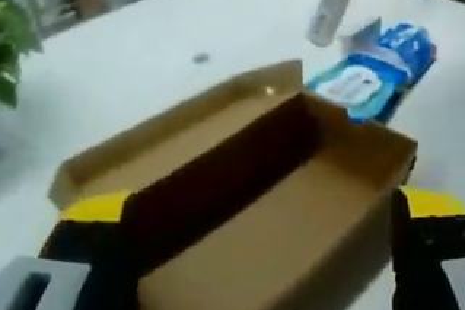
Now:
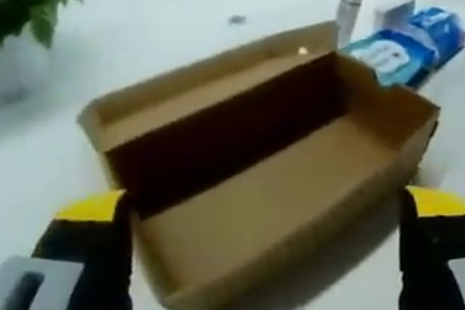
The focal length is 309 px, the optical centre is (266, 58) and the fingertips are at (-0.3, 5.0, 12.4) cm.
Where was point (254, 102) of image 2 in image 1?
[226, 156]
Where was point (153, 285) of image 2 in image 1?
out of view
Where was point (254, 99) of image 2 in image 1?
[225, 153]
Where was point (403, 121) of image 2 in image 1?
[381, 159]
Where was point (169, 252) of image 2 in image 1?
out of view
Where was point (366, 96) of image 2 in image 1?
[341, 133]
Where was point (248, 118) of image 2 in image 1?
[222, 172]
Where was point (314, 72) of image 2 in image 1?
[284, 114]
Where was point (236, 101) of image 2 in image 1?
[207, 158]
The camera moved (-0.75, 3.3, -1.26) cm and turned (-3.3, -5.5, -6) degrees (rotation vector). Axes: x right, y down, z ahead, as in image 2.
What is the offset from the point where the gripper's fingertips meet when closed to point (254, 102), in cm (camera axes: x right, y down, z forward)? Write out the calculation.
In image 1: (226, 156)
Lens distortion: too large to triangulate
Estimated depth ≈ 32.5 cm
Right of the camera = (x - centre x) * depth / focal length = (254 - 266) * 32.5 / 309 = -1.3 cm
Down from the camera = (y - centre y) * depth / focal length = (102 - 58) * 32.5 / 309 = 4.6 cm
From the fingertips = (right, down, depth) - fingertips = (-1.3, 4.6, 32.5) - (-0.3, 5.0, 12.4) = (-1.0, -0.4, 20.1) cm
Would closing now pinch that exact spot? no
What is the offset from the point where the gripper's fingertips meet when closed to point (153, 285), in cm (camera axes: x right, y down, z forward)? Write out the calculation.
In image 1: out of view, so can't triangulate
Estimated depth ≈ 14.5 cm
Right of the camera ≈ -7.1 cm
Down from the camera ≈ 14.3 cm
From the fingertips = (right, down, depth) - fingertips = (-7.1, 14.3, 14.5) - (-0.3, 5.0, 12.4) = (-6.8, 9.3, 2.1) cm
Would closing now pinch that exact spot? no
